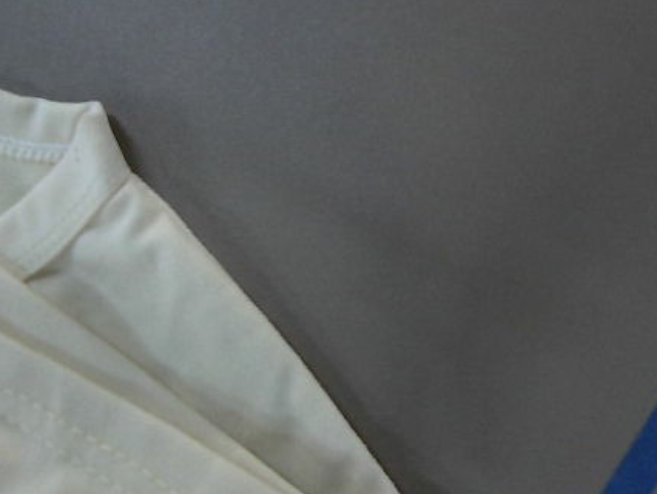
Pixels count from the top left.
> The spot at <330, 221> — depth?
18.5 cm from the camera.
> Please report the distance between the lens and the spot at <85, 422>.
I'd say 18.5 cm.
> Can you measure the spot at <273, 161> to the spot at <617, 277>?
About 9.3 cm apart.
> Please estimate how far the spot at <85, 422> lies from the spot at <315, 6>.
They're about 12.1 cm apart.
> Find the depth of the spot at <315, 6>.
The spot at <315, 6> sits about 18.6 cm away.
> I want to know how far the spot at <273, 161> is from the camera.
18.7 cm, roughly.
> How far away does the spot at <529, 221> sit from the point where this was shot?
I'd estimate 17.9 cm.
